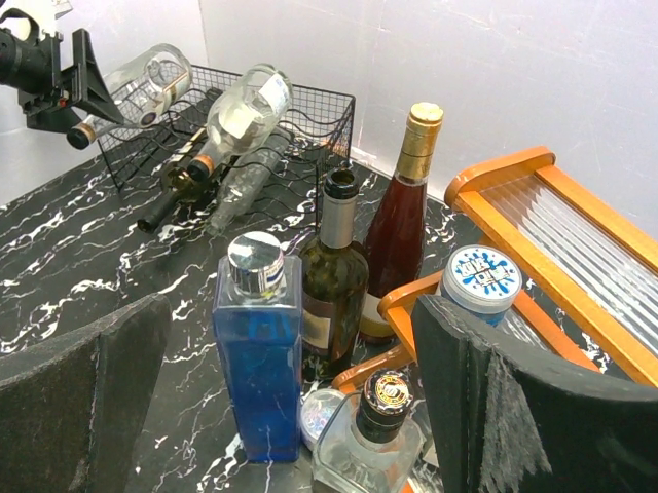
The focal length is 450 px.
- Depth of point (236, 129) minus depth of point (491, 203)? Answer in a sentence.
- Point (236, 129) is farther from the camera than point (491, 203) by 264 mm.
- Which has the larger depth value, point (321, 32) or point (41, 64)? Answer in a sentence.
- Between point (321, 32) and point (41, 64), the greater distance from the camera belongs to point (321, 32).
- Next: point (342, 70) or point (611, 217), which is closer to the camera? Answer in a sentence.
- The nearer to the camera, of point (342, 70) and point (611, 217), is point (611, 217).
